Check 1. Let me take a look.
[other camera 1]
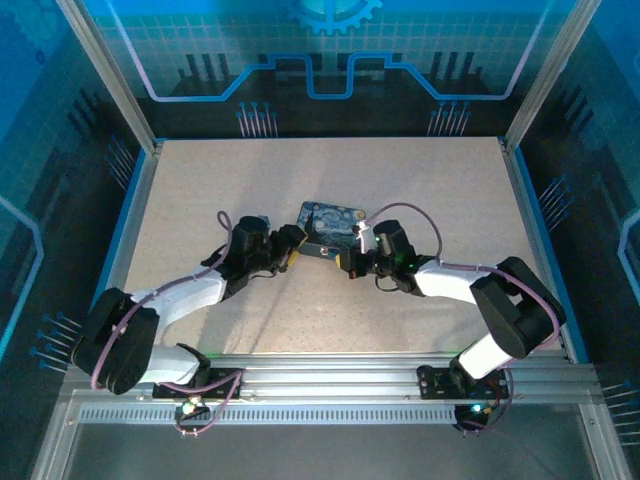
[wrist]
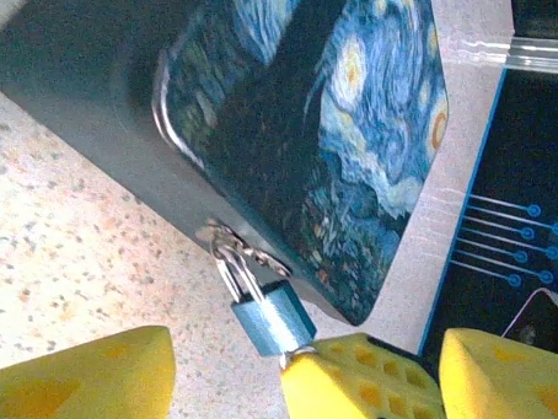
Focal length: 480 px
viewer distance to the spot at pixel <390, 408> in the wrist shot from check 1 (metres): 0.184
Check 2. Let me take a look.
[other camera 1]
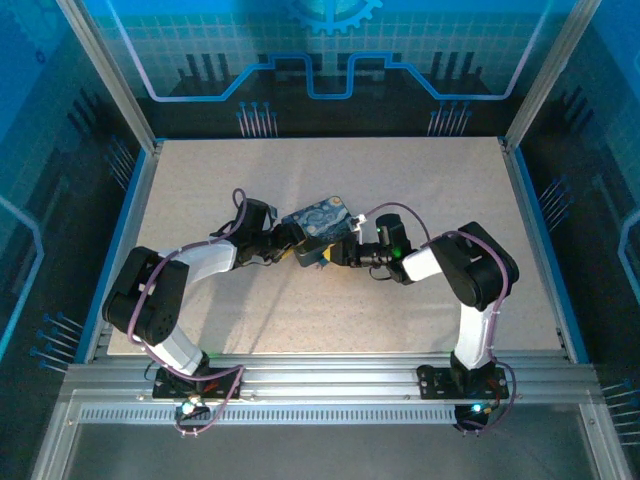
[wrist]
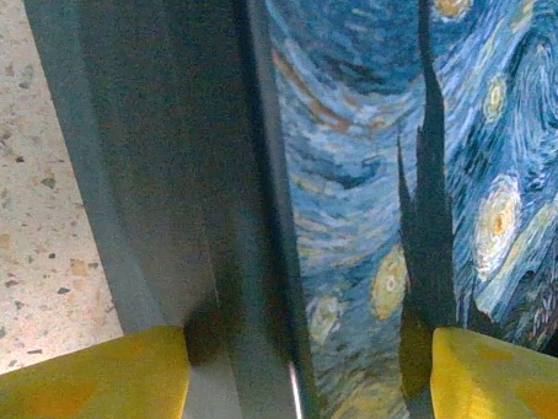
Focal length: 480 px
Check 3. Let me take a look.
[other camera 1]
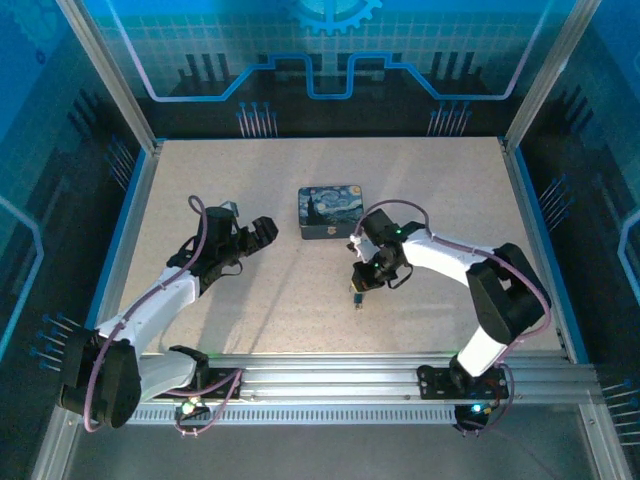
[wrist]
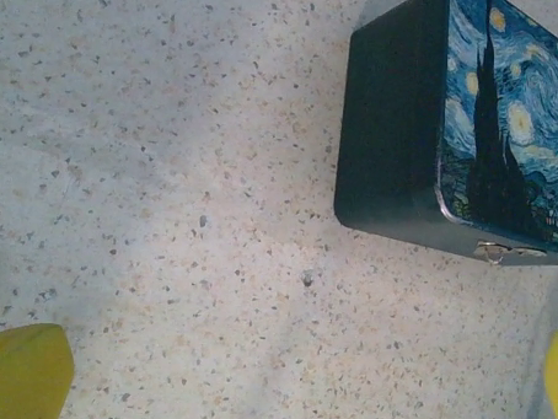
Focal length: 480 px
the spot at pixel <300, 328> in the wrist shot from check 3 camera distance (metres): 0.243
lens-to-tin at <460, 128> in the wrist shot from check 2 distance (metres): 0.089
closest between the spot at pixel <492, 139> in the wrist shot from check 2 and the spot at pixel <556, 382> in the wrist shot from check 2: spot at pixel <556, 382> in the wrist shot from check 2
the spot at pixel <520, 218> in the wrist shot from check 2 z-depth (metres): 0.121
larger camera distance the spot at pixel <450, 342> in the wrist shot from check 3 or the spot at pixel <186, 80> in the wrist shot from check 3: spot at pixel <450, 342> in the wrist shot from check 3
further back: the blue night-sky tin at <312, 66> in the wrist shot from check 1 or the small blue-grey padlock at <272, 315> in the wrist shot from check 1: small blue-grey padlock
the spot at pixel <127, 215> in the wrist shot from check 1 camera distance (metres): 0.190
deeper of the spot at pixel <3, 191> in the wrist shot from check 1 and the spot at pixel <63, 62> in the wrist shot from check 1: spot at pixel <3, 191> in the wrist shot from check 1
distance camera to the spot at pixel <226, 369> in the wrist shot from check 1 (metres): 0.278
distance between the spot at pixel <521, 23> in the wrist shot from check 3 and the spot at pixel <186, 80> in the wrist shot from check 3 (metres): 0.183
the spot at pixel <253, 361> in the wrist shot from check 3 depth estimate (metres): 0.228
